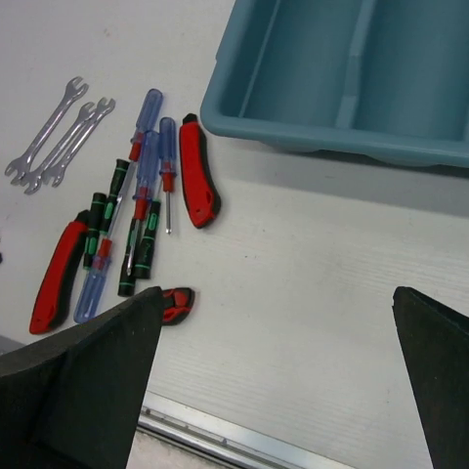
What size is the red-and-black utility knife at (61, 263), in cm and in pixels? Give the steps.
Physical span ≈ 13.7 cm
Edges: (45, 332), (72, 220)
Span in the image = √((72 − 45)² + (332 − 220)²) = 115 px
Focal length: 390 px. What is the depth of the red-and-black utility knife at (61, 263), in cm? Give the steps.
Distance = focal length × physical span / span in the image = 390 × 13.7 / 115 = 46.5 cm
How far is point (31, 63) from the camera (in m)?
0.608
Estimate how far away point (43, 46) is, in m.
0.612
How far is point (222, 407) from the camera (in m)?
0.386
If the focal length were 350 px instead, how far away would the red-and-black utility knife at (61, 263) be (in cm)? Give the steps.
Distance = focal length × physical span / span in the image = 350 × 13.7 / 115 = 41.7 cm
